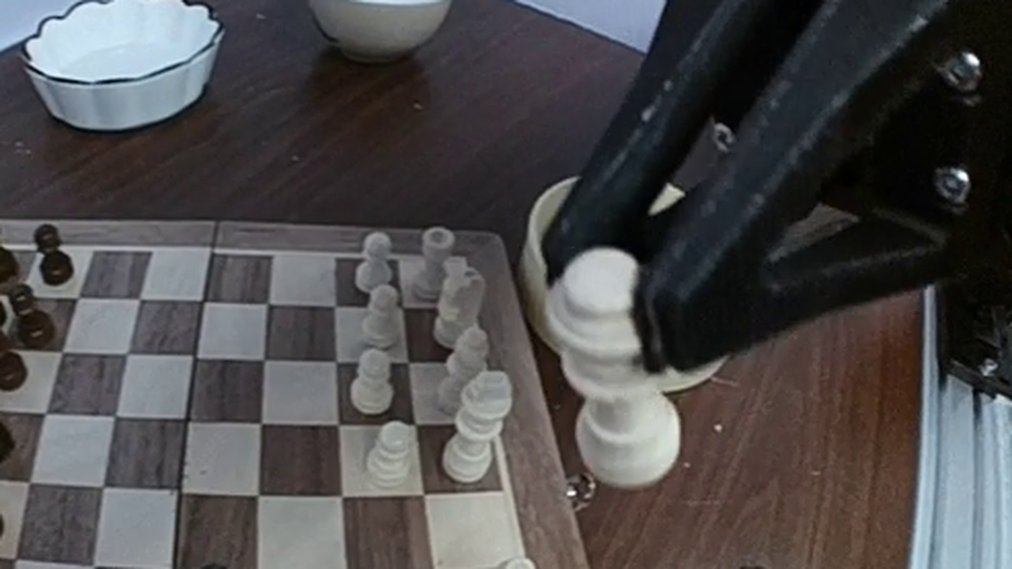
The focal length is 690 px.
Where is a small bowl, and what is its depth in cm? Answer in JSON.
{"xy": [380, 5], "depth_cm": 45.4}
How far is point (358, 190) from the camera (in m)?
0.400
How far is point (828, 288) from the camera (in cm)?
9.0
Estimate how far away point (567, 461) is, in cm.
28.7
